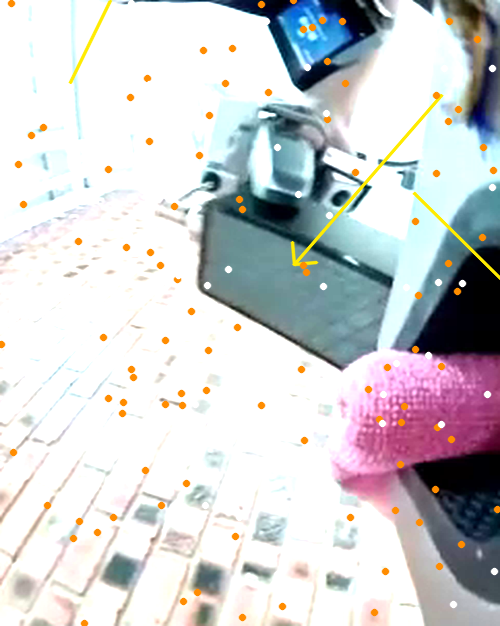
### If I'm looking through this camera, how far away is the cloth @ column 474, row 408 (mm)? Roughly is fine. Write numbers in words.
seventy millimetres

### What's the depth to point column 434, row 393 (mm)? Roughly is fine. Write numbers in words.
seventy-one millimetres

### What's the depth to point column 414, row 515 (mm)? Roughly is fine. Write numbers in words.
sixty-nine millimetres

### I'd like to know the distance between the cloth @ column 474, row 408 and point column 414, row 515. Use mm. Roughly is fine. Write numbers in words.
thirty-three millimetres

